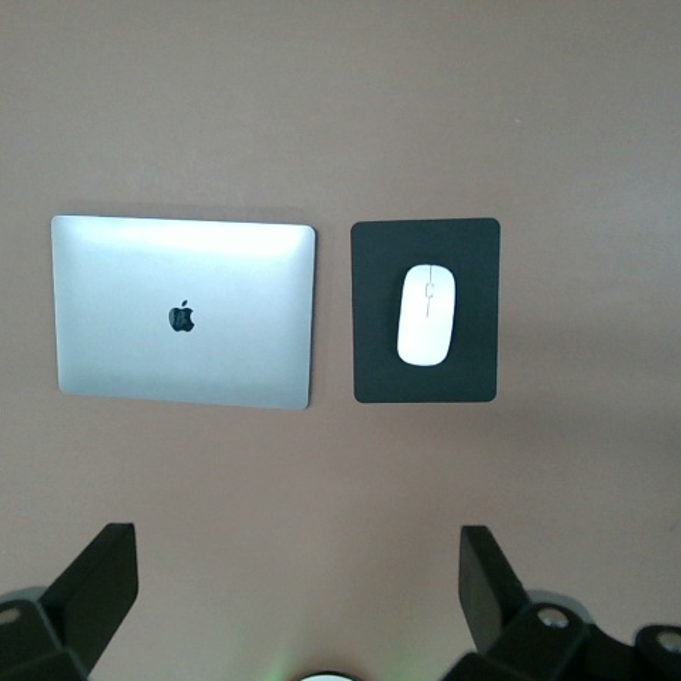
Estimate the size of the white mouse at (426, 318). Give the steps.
Actual span ≈ 11.3 cm
Opposite edges: (422, 365), (431, 264)
Apparent span = sqrt((431 - 422)^2 + (365 - 264)^2) = 101 px
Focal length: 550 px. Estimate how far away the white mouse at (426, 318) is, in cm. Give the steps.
Depth = focal length * actual span / apparent span = 550 * 11.3 / 101 = 61.5 cm
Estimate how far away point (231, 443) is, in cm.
67.0
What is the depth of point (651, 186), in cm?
58.6
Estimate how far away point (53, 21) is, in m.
0.60
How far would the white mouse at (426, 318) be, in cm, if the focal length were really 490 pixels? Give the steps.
Depth = focal length * actual span / apparent span = 490 * 11.3 / 101 = 54.8 cm
